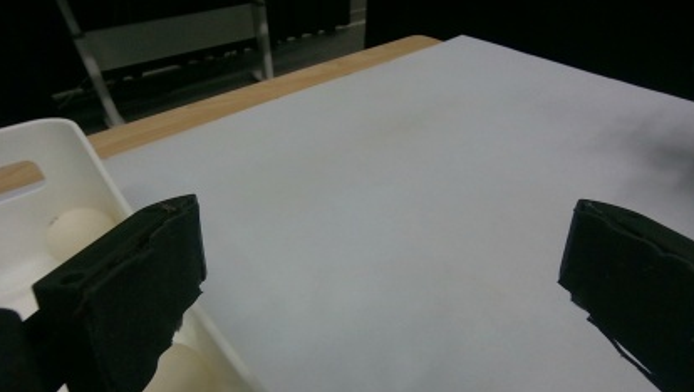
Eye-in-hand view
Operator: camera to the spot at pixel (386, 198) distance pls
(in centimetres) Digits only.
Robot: 31.8
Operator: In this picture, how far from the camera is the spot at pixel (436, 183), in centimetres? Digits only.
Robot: 33.6
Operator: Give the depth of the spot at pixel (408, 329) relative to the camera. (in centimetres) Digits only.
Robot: 22.5
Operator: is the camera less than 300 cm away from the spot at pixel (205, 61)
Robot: yes
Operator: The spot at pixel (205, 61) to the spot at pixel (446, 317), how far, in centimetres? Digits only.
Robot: 236.6
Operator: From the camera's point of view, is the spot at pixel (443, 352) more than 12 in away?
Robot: no
